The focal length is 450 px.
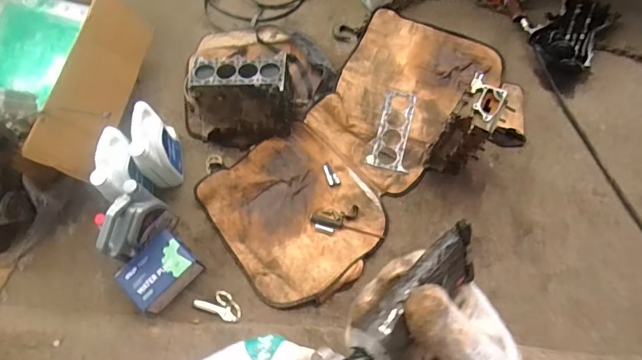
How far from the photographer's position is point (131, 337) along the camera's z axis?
4.662 ft

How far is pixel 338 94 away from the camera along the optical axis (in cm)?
164.3

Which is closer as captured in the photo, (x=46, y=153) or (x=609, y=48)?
(x=46, y=153)

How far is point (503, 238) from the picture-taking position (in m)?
1.48

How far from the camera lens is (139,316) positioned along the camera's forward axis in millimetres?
1433

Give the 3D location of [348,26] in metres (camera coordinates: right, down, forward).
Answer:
(0.110, -0.616, 1.815)

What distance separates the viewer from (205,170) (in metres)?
1.60

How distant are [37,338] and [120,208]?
53.3 centimetres

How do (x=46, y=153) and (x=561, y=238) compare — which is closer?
(x=46, y=153)

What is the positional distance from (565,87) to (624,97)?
221 mm

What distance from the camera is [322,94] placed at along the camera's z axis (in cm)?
168.5

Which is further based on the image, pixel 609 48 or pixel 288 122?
pixel 609 48

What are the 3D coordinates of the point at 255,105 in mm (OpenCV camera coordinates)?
(-225, -256, 1555)

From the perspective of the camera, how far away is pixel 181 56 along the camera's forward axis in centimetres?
178.0

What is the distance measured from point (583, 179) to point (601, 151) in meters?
0.18

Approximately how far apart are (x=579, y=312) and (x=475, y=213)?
425 millimetres

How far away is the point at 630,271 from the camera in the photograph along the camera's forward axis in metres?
1.43

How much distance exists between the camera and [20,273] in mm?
1519

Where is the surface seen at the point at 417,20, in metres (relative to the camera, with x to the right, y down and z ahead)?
(0.384, -0.636, 1.808)

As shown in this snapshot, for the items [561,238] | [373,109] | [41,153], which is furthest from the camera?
[373,109]

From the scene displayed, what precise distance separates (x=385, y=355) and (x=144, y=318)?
1396 millimetres

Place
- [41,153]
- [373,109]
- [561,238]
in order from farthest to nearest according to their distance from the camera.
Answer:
[373,109]
[561,238]
[41,153]

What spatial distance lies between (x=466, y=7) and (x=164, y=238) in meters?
1.45
